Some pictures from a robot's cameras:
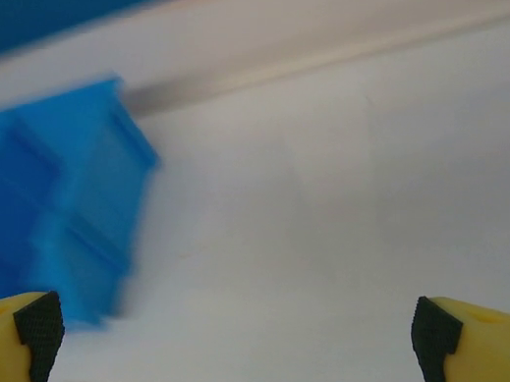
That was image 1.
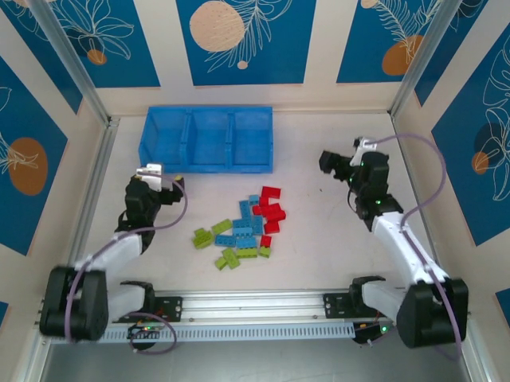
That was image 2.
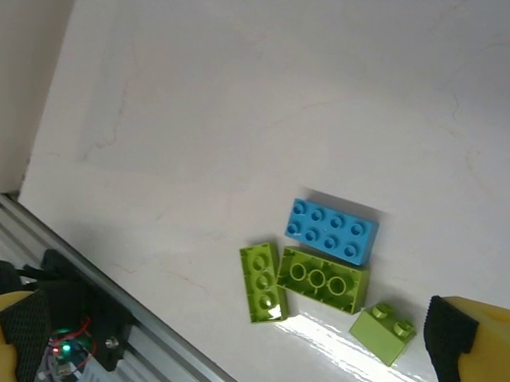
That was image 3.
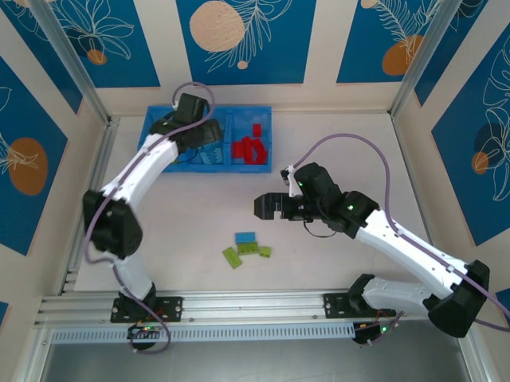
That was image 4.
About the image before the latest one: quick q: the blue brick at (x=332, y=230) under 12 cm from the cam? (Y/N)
N
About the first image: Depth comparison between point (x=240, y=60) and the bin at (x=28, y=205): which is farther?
point (x=240, y=60)
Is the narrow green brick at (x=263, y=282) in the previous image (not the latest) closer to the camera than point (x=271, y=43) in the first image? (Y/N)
Y
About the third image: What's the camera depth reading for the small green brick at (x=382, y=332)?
~25.4 cm
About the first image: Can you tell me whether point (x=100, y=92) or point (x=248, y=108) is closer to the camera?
point (x=100, y=92)
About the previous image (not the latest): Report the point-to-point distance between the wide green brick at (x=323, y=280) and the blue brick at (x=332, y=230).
~3.7 cm
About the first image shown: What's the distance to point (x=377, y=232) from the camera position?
~32.4 cm
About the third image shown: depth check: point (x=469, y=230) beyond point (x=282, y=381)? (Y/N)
N
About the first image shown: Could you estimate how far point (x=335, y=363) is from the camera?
~27.6 cm
